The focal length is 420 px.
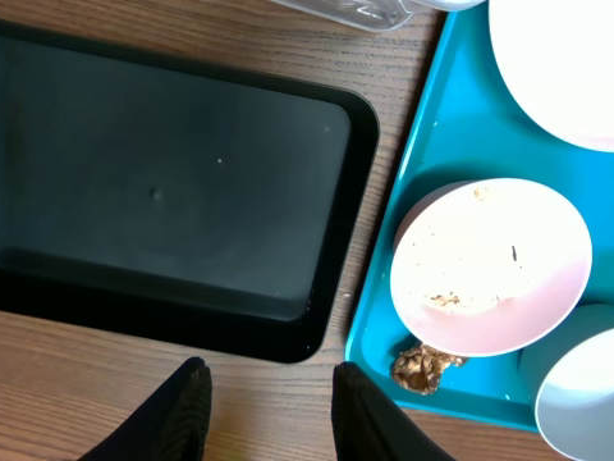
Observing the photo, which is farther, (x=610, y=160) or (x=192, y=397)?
(x=610, y=160)

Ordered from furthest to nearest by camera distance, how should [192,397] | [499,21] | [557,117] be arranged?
[557,117] > [499,21] > [192,397]

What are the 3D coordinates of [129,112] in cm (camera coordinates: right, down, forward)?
(-11.8, -7.9, 26.6)

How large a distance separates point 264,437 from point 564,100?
13.56 inches

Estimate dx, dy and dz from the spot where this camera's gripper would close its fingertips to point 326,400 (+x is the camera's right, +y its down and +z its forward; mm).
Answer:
(25, 110, 260)

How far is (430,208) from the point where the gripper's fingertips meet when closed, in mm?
179

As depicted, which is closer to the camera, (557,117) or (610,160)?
(557,117)

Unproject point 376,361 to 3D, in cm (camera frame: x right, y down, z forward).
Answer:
(5.5, 10.5, 33.9)

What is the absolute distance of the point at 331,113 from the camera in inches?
10.75

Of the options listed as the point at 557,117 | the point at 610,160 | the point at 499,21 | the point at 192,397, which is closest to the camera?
the point at 192,397

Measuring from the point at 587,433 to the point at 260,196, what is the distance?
310mm

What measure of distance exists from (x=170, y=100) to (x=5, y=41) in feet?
0.360

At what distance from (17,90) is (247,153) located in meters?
0.158

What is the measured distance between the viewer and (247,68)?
0.263m

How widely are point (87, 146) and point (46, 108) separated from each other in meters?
0.035

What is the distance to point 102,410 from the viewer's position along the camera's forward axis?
35.1 centimetres

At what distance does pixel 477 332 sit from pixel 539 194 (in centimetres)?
10.2

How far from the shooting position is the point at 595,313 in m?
0.306

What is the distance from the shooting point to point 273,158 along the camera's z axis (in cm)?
28.1

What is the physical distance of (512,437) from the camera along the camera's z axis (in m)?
0.375

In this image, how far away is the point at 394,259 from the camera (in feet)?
0.847

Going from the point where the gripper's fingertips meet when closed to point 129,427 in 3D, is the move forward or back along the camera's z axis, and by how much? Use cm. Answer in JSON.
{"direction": "back", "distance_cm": 3.4}

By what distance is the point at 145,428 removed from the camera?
2.36 inches

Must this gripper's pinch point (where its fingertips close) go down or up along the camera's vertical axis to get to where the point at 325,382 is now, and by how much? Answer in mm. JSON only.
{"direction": "down", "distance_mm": 93}

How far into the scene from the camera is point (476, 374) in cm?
34.6

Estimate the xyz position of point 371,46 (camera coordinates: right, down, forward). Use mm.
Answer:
(40, -115, 263)
